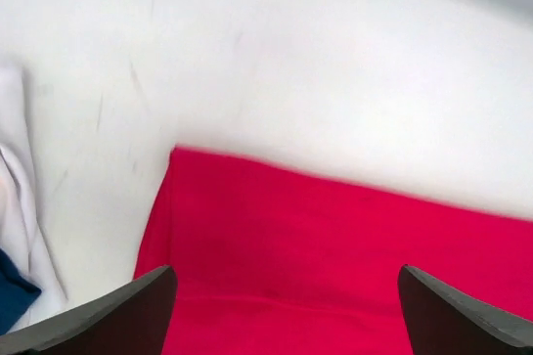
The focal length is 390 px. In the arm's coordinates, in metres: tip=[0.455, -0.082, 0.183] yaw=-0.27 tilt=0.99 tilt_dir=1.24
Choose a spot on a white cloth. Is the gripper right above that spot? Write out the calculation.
White cloth: at (6, 210)
Spot straight below the gripper: (270, 271)
Error right in the picture ~ -0.192 m
Error up in the picture ~ 0.044 m
Picture right, in the arm's axes = (cos(yaw), sin(yaw)) = (cos(-0.27), sin(-0.27)) = (0.964, -0.267)
Picture up, in the arm's axes = (-sin(yaw), cos(yaw)) = (0.267, 0.964)
Move = error right * picture right + error up * picture up = -0.192 * (0.964, -0.267) + 0.044 * (0.267, 0.964) = (-0.173, 0.094) m
Goal = tip + move = (0.455, -0.082) + (-0.173, 0.094) = (0.282, 0.012) m
Distance to move = sqrt((-0.173)**2 + 0.094**2) = 0.197 m
Lined up (within 0.02 m)? 0.197 >= 0.02, so no
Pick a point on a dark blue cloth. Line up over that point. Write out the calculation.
Dark blue cloth: at (4, 295)
Spot straight below the gripper: (270, 271)
Error right in the picture ~ -0.185 m
Error up in the picture ~ -0.016 m
Picture right, in the arm's axes = (cos(yaw), sin(yaw)) = (cos(-0.27), sin(-0.27)) = (0.964, -0.267)
Picture up, in the arm's axes = (-sin(yaw), cos(yaw)) = (0.267, 0.964)
Move = error right * picture right + error up * picture up = -0.185 * (0.964, -0.267) + (-0.016) * (0.267, 0.964) = (-0.183, 0.034) m
Goal = tip + move = (0.455, -0.082) + (-0.183, 0.034) = (0.272, -0.048) m
Distance to move = sqrt((-0.183)**2 + 0.034**2) = 0.186 m
Lined up to begin with (within 0.02 m)? 0.186 >= 0.02, so no
